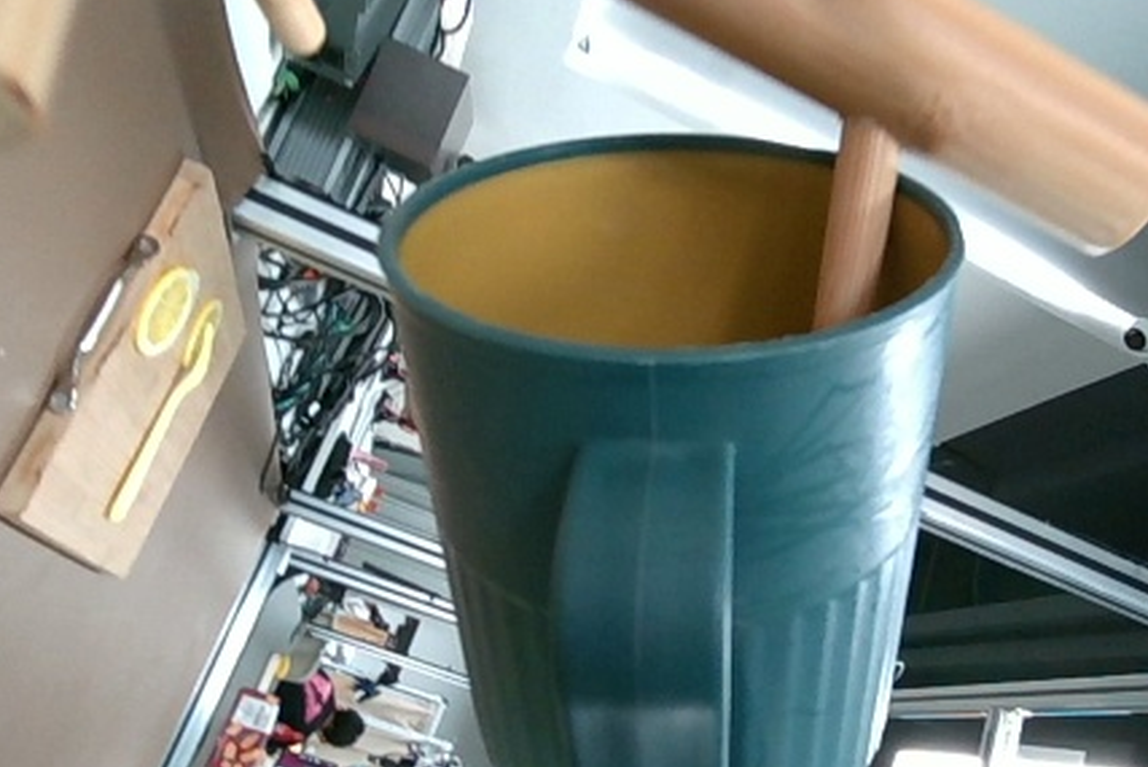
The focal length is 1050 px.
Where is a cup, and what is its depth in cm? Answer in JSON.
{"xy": [676, 472], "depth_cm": 11.5}
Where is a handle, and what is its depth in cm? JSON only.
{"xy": [646, 526], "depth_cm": 11.0}
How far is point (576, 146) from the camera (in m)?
0.166
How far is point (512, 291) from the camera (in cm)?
16.4
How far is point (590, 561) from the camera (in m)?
0.108
